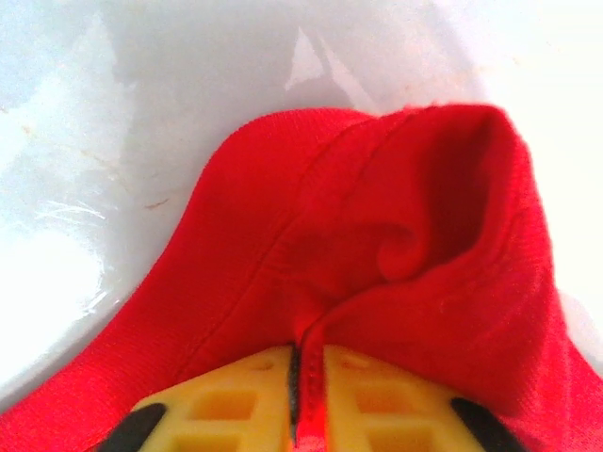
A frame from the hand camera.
Let me know whether pixel x=235, y=74 is farther from the camera than 4 centimeters. Write 1 for yes and 0 for no. 1
Tell me how far into the scene pixel x=461, y=398 sits, measured from the camera. Answer in cm. roughly 6.4 centimeters
At what distance from the camera does pixel x=164, y=121 appear (cm)? roughly 6.6 centimeters
Where along the depth axis is pixel x=290, y=261, counting from the camera (cm)? roughly 7.9 centimeters
What's the distance to pixel x=424, y=23 from the camera position (cm)? roughly 6.8 centimeters
Is pixel x=571, y=298 nearer the camera than pixel x=12, y=272 is? Write 1 for yes and 0 for no. 0
